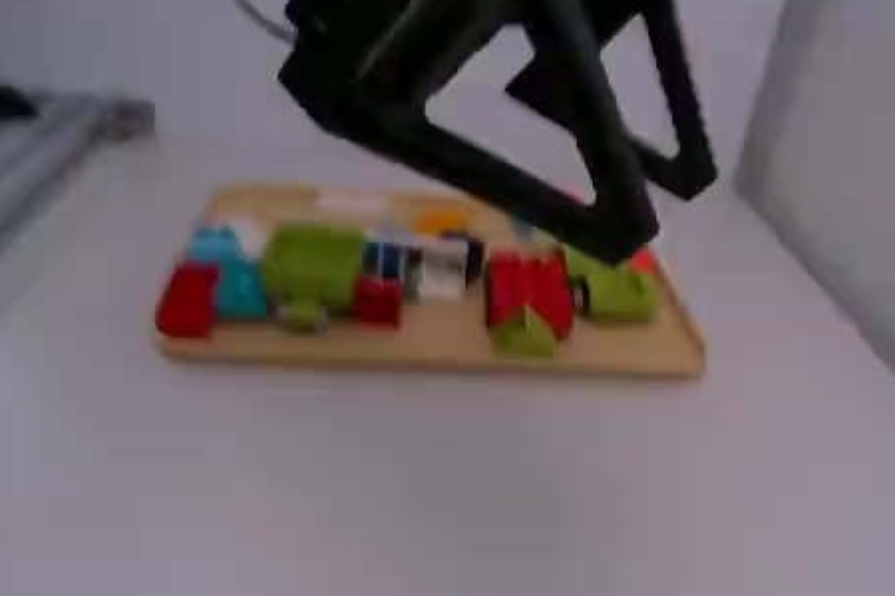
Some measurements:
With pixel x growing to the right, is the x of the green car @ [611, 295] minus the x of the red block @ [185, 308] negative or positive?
Positive.
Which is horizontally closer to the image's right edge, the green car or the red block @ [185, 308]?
The green car.
